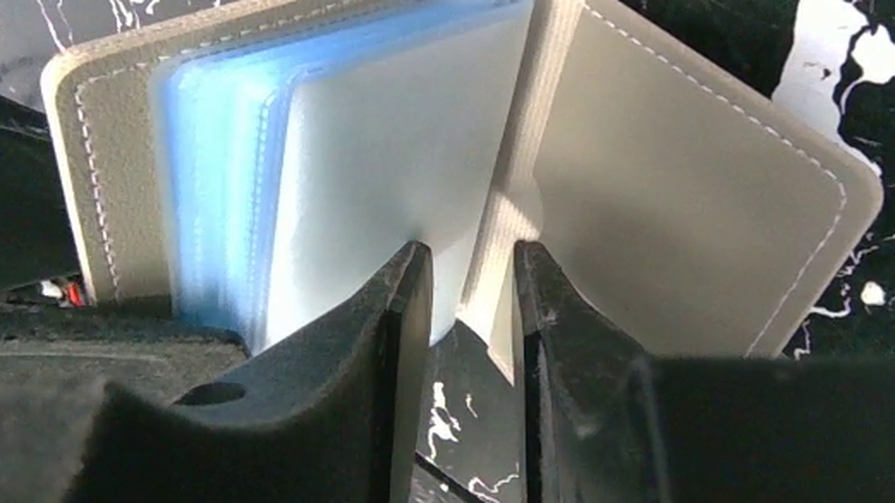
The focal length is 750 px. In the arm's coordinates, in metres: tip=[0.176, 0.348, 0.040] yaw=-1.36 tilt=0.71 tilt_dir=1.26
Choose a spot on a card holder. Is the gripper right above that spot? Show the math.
Card holder: at (700, 208)
Going straight down, the gripper lands at: (515, 218)
Offset right in the image ≈ 0.040 m
Offset up in the image ≈ 0.021 m
Image right, in the arm's axes = (cos(yaw), sin(yaw)) = (cos(-1.36), sin(-1.36)) = (0.209, -0.978)
Image up, in the arm's axes = (-sin(yaw), cos(yaw)) = (0.978, 0.209)
Move = offset right × image right + offset up × image up = 0.040 × (0.209, -0.978) + 0.021 × (0.978, 0.209) = (0.029, -0.035) m
Goal = tip + move = (0.176, 0.348) + (0.029, -0.035) = (0.205, 0.313) m
Length of the move = √(0.029² + (-0.035)²) = 0.045 m
Lined up (within 0.02 m)? 0.045 ≥ 0.02, so no
